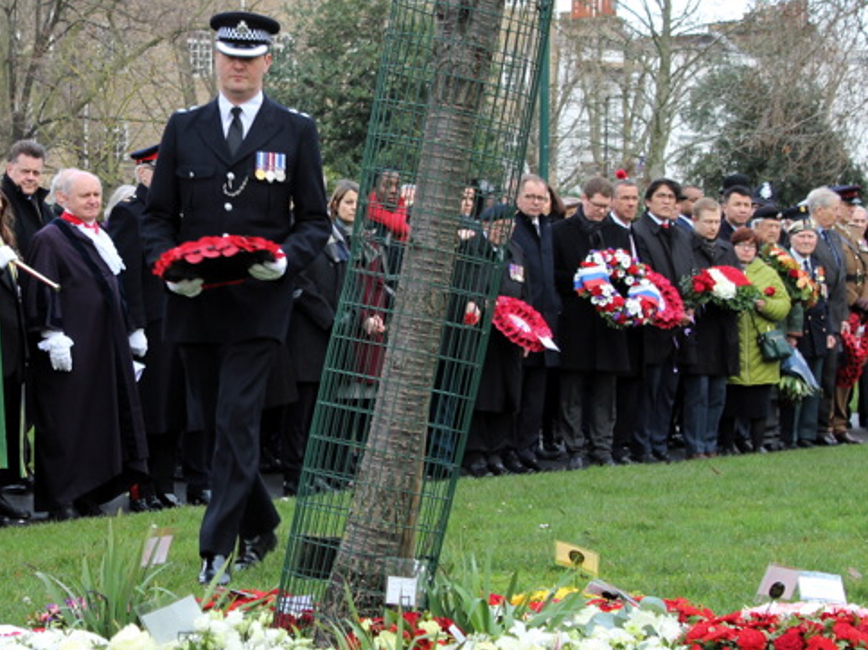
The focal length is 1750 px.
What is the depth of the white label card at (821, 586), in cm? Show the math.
Endpoints: (797, 585), (844, 589)
True size ≈ 18.8 cm
Size in the image = √((844 - 797)² + (589 - 585)²) = 47 px
Depth = focal length × true size / size in the image = 1750 × 18.8 / 47 = 700.0 cm
